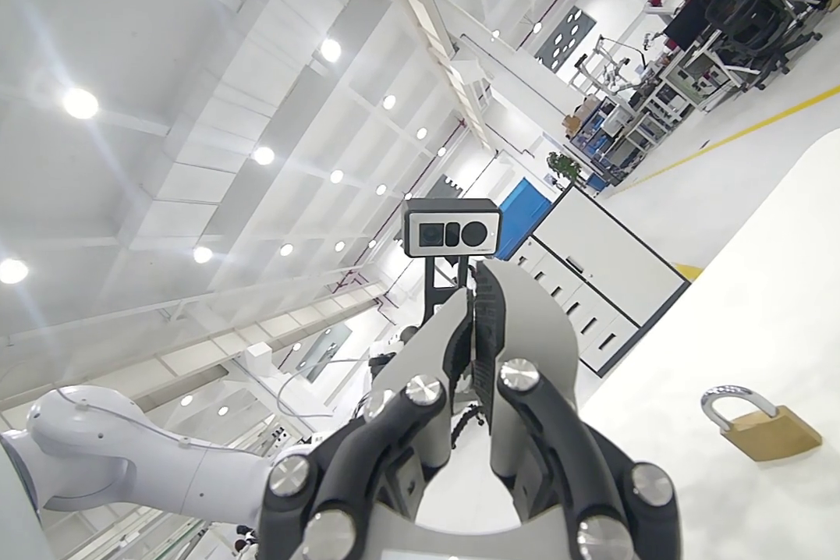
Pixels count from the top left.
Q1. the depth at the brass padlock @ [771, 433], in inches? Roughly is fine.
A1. The depth of the brass padlock @ [771, 433] is 9 inches.

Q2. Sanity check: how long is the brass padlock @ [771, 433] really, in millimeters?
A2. Tip to tip, the brass padlock @ [771, 433] measures about 64 millimeters.

